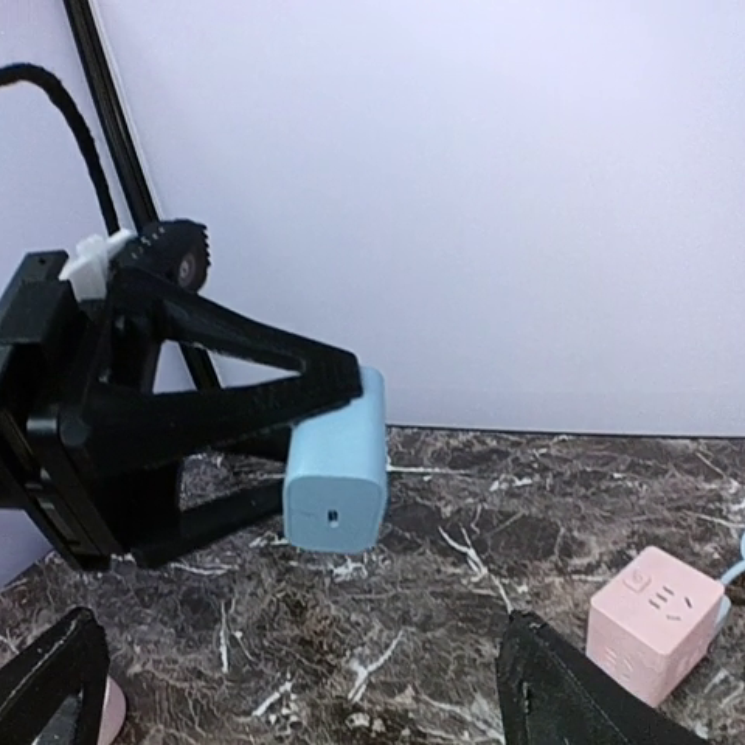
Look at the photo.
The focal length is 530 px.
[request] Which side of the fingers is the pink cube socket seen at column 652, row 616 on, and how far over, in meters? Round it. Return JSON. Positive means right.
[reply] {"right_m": 0.18}
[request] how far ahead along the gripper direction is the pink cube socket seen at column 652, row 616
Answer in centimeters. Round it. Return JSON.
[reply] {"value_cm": 8}
